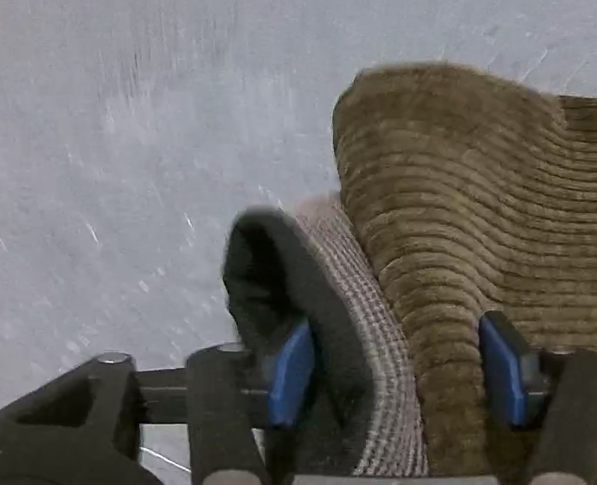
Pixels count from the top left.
The spot at pixel <146, 111> is how far from the camera?
34.6 cm
Identify the one closer to the camera: the spot at pixel <481, 139> or the spot at pixel <284, 127>.
The spot at pixel <481, 139>
Report the depth value at the spot at pixel <536, 24>.
47.8 cm
Is the spot at pixel <283, 54> less than 20 cm away from where the picture was taken?
No
depth from camera for the spot at pixel <328, 144>
34.5 cm
How much distance separates the camera from the spot at pixel <144, 173>?
31.3 cm
Checking: how far is the spot at pixel <283, 54> from the spot at pixel <284, 127>?
8.1 cm
